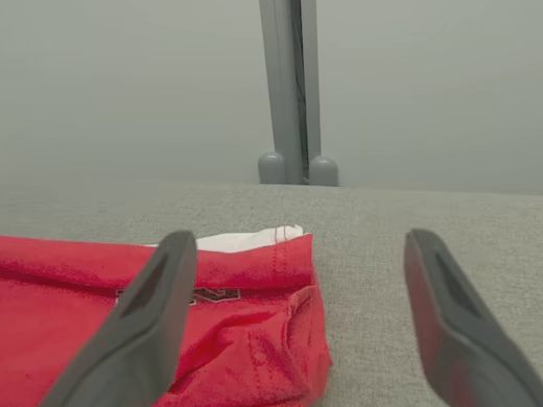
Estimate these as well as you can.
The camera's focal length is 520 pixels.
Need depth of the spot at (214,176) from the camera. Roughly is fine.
77 centimeters
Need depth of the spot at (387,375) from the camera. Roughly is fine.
22 centimeters
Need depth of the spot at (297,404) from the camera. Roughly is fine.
19 centimeters
